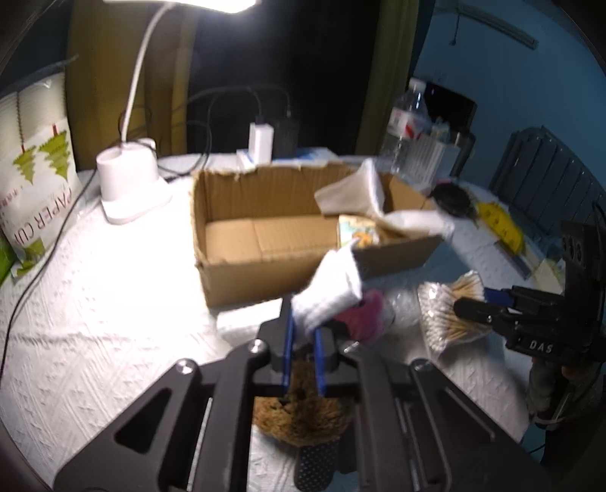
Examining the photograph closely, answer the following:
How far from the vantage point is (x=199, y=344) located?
0.512ft

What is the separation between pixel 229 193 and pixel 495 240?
0.515 metres

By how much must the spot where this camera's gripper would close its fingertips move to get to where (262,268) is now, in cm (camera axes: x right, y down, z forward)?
(-2.5, -2.0, 2.0)

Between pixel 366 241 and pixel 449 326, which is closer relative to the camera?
pixel 449 326

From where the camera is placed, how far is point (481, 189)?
0.481 m

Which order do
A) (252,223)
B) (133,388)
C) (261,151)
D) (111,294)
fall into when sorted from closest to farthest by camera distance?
(133,388) → (111,294) → (252,223) → (261,151)

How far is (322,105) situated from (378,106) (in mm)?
298

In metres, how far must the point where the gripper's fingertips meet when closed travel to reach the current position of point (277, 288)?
0.058

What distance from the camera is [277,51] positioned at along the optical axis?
531mm

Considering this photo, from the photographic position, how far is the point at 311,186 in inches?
10.78

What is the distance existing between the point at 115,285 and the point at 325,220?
25.8 centimetres

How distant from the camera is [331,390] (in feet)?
0.220

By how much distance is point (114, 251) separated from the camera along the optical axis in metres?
0.195

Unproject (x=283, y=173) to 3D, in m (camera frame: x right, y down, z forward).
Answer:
(-0.020, -0.080, 0.251)

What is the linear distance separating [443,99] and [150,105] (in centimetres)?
193.5

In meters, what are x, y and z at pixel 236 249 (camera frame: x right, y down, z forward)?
(-0.066, 0.004, 0.233)

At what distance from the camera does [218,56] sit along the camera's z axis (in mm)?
443

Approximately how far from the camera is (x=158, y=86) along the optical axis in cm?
33.1

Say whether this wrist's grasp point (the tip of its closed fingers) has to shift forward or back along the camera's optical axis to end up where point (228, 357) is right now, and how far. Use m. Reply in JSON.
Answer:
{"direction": "back", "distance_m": 0.056}

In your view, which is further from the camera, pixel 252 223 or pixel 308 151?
pixel 308 151

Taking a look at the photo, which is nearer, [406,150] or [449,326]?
[449,326]

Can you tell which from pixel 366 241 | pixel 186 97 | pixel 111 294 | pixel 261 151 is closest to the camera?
pixel 111 294

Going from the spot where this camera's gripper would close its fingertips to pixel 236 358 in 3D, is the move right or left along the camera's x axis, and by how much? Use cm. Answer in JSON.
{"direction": "left", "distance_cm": 2.3}

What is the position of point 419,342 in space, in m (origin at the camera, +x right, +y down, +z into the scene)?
(0.115, 0.095, 0.189)

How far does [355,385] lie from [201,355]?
130mm

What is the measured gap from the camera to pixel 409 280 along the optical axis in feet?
0.820

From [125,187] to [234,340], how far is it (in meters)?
0.260
